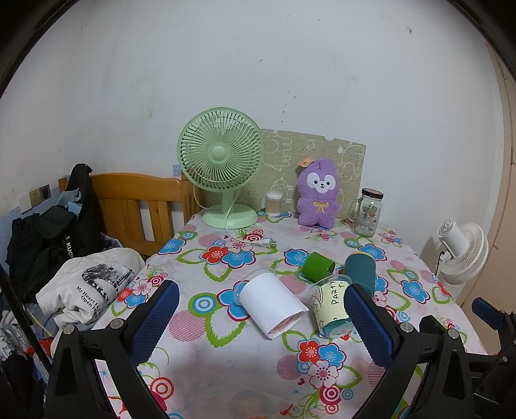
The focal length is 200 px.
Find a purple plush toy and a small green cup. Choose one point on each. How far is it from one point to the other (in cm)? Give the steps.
Purple plush toy: pixel (319, 193), depth ≈ 57.6 cm
Small green cup: pixel (319, 266), depth ≈ 34.6 cm
Difference in the image plane ≈ 18.4 cm
Depth difference = 57.6 − 34.6 = 23.0 cm
Distance = √(difference in the image plane² + depth difference²) = √(18.4² + 23.0²) = 29.5 cm
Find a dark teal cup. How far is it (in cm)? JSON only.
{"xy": [361, 269], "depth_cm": 31.5}
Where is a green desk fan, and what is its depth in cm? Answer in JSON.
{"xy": [221, 168], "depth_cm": 45.5}
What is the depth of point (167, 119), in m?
0.60
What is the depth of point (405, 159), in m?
0.58
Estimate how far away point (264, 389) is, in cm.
17.3
